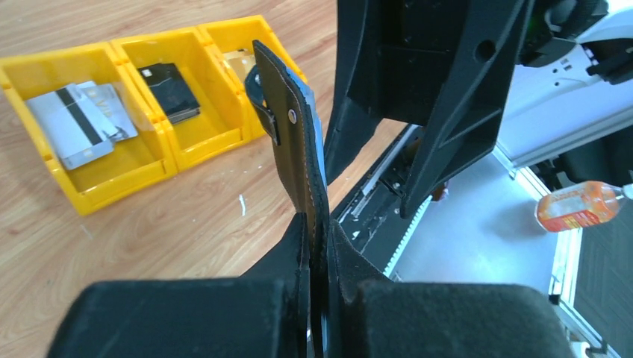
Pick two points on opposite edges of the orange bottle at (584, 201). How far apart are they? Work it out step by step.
Actual size ≈ 10.0 cm
Opposite edges: (580, 183), (590, 225)
Size in pixels = sqrt((590 - 580)^2 + (225 - 183)^2) = 43 px
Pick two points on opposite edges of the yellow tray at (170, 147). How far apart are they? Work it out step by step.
Actual size ≈ 36.4 cm
Opposite edges: (33, 141), (273, 33)
Size in pixels = sqrt((273 - 33)^2 + (141 - 33)^2) = 263 px
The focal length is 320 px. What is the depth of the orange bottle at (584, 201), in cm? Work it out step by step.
Depth = focal length * actual size / size in pixels = 320 * 10.0 / 43 = 74.4 cm
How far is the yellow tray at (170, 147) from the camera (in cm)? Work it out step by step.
Depth = focal length * actual size / size in pixels = 320 * 36.4 / 263 = 44.3 cm
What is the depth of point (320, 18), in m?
0.72
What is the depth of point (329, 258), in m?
0.10
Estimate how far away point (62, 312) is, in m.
0.35
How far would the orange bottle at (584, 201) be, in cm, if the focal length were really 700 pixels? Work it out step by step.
Depth = focal length * actual size / size in pixels = 700 * 10.0 / 43 = 162.8 cm
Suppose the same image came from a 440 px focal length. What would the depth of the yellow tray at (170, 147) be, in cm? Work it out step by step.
Depth = focal length * actual size / size in pixels = 440 * 36.4 / 263 = 60.9 cm
